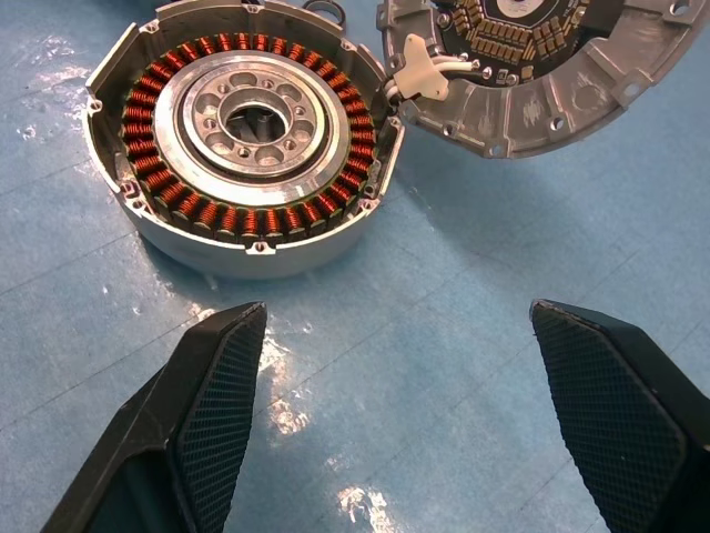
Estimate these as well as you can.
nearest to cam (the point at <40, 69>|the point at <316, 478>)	The point at <316, 478>
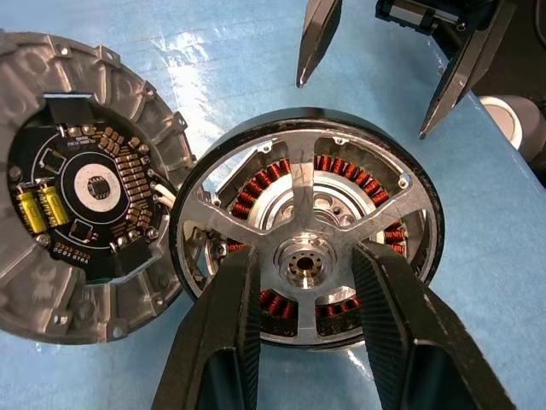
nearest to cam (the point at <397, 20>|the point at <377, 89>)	The point at <397, 20>
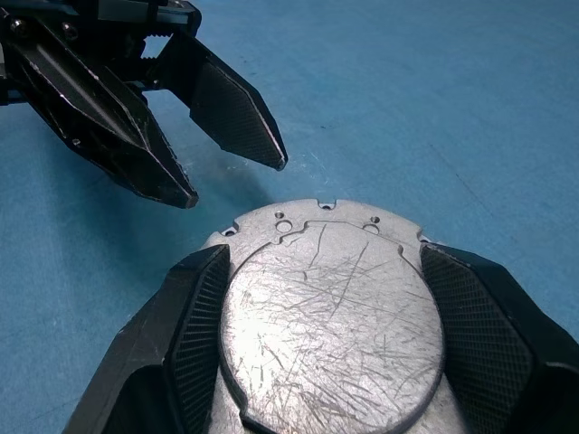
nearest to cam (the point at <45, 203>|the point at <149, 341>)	The point at <149, 341>
